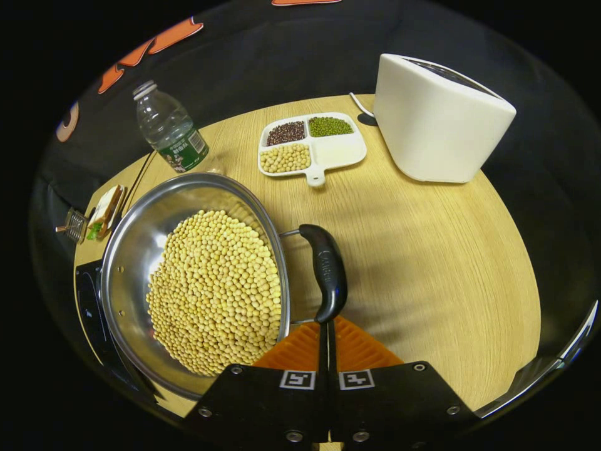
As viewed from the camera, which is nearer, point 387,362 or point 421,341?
point 387,362

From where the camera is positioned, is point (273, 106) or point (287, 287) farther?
point (273, 106)

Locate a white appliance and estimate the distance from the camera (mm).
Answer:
(439, 129), 133 mm

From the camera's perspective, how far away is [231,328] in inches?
6.44

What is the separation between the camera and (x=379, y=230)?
7.52 inches

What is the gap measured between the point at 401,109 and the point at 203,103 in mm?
446

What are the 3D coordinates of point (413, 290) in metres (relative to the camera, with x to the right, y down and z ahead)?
(0.103, 0.068, 0.155)

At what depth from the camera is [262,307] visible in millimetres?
168

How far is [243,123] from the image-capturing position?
0.36 metres

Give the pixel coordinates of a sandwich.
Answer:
(105, 210)

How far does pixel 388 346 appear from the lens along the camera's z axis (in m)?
0.14

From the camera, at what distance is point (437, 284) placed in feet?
0.50

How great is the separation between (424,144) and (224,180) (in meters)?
0.20

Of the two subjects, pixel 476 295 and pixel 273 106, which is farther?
pixel 273 106

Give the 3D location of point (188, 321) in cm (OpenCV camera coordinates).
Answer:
(-13.0, 11.9, 17.6)

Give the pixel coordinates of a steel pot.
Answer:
[129, 263]

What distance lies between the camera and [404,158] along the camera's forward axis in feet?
0.63

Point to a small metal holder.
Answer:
[71,224]

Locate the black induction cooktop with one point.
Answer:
[89,307]

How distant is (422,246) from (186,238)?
274 millimetres

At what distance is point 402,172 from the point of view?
0.22m

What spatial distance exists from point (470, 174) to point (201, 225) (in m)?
0.34

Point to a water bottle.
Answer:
[170,129]
